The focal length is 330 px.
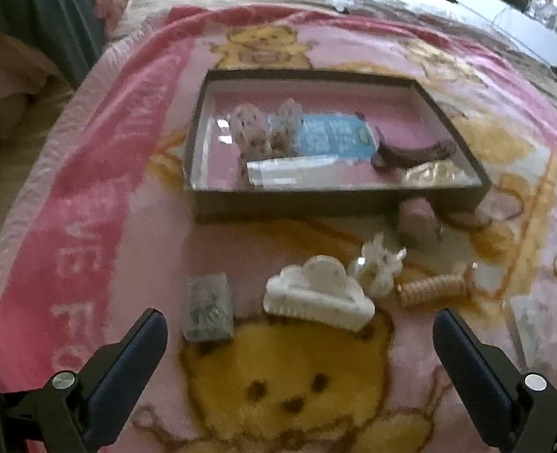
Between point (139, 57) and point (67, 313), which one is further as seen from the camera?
point (139, 57)

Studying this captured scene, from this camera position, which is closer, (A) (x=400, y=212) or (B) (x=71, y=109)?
(A) (x=400, y=212)

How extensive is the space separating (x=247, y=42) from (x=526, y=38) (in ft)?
6.01

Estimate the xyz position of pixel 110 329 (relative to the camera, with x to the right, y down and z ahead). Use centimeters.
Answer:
(-12.8, 7.8, 21.7)

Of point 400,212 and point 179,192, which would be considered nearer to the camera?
point 400,212

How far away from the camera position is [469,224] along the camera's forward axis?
0.30m

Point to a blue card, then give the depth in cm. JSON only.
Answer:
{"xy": [333, 137], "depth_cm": 36.5}

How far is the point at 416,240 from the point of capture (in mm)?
283

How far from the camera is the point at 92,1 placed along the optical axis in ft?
1.17

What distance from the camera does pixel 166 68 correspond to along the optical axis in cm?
46.4

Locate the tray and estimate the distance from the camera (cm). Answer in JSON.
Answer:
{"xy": [335, 204], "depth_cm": 28.2}

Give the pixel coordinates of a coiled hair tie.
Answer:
(431,290)

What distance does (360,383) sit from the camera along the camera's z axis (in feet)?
0.65

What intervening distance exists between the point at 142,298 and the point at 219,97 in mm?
288

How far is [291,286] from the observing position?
221mm

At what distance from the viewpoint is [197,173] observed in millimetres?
314

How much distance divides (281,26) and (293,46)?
4.06 inches

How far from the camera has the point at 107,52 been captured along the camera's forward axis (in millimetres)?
428

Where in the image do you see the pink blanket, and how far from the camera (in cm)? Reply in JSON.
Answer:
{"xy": [85, 214], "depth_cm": 28.5}

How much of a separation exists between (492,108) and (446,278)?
0.43 meters

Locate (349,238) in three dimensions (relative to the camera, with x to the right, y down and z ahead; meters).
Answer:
(0.062, 0.011, 0.281)

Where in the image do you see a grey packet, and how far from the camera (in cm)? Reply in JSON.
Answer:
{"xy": [207, 310], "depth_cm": 21.2}
